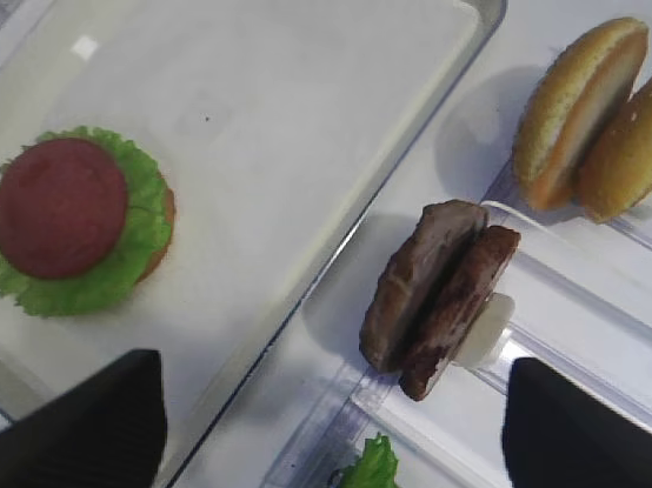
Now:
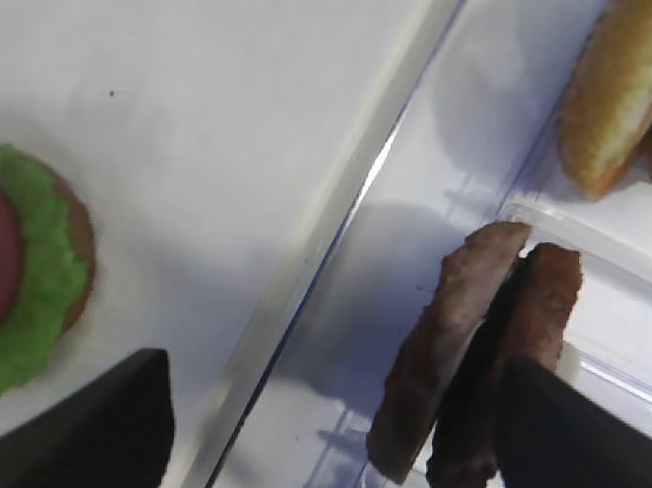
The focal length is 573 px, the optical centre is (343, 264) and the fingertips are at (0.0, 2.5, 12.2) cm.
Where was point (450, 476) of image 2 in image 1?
[414, 355]
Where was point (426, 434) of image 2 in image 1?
[400, 320]
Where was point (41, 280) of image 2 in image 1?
[136, 233]
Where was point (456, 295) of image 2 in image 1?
[429, 224]
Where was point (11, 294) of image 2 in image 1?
[111, 241]
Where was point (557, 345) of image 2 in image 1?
[493, 269]
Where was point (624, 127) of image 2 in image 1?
[545, 143]
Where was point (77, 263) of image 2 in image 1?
[164, 225]
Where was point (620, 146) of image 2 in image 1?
[544, 156]
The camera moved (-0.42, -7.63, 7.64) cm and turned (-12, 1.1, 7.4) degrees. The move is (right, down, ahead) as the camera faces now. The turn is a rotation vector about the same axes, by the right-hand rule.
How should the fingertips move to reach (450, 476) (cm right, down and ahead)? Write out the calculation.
Same point in image 1: (414, 355)
Lens distortion: small
With the camera's turn undone = (414, 355) rotated by (12, -1.1, -7.4) degrees = (406, 225)
Parallax in y = 225 - 476 = -251 px
Pixels from centre = 225 - 264 = -39 px
Depth = (focal length * move down - pixels from centre * move ahead) / parallax = (573 * (-7.63) - (-39) * 7.64) / (-251) = (-4371.99 - (-297.96)) / (-251) = -4074.03 / (-251) = 16.2 cm
Right of the camera = (x - centre x) * depth / focal length = (450 - 343) * 16.2 / 573 = 3.0 cm
Down from the camera = (y - centre y) * depth / focal length = (476 - 264) * 16.2 / 573 = 6.0 cm
Offset = (right, down, depth) - fingertips = (3.0, 6.0, 16.2) - (0.0, 2.5, 12.2) = (3.0, 3.5, 4.0) cm
Would closing now pinch that exact spot? no
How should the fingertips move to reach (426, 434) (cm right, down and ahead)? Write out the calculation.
Same point in image 1: (400, 320)
Lens distortion: small
With the camera's turn undone = (400, 320) rotated by (12, -1.1, -7.4) degrees = (388, 193)
Parallax in y = 193 - 434 = -241 px
Pixels from centre = 193 - 264 = -71 px
Depth = (focal length * move down - pixels from centre * move ahead) / parallax = (573 * (-7.63) - (-71) * 7.64) / (-241) = (-4371.99 - (-542.44)) / (-241) = -3829.55 / (-241) = 15.9 cm
Right of the camera = (x - centre x) * depth / focal length = (426 - 343) * 15.9 / 573 = 2.3 cm
Down from the camera = (y - centre y) * depth / focal length = (434 - 264) * 15.9 / 573 = 4.7 cm
Offset = (right, down, depth) - fingertips = (2.3, 4.7, 15.9) - (0.0, 2.5, 12.2) = (2.3, 2.2, 3.7) cm
Would closing now pinch that exact spot? no
